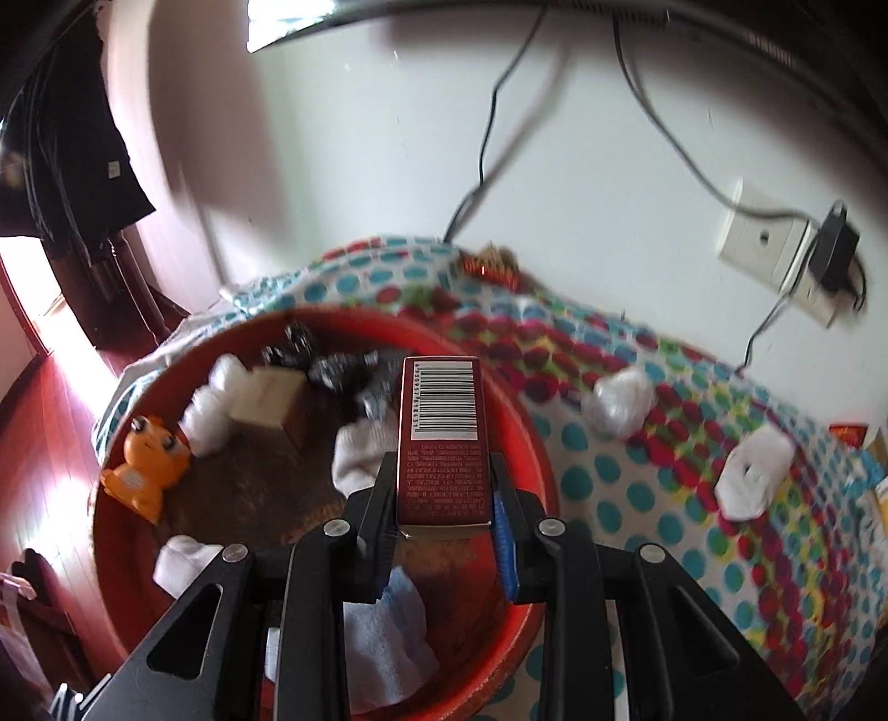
<question>If the orange toy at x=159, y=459 were picked up and set down right beside the barcode, would it have moved mostly away from the camera or toward the camera?</question>
<answer>toward the camera</answer>
<question>For the orange toy to have a smaller x coordinate than the barcode, which way must the x-axis increase across the image: left or right?</question>
<answer>right</answer>
<question>Rotate the picture 90 degrees clockwise: which edge, top or bottom, is the orange toy now closer to?</question>
<answer>top</answer>
<question>Would it be correct to say the orange toy sits farther from the lens than the barcode?</question>
<answer>yes</answer>
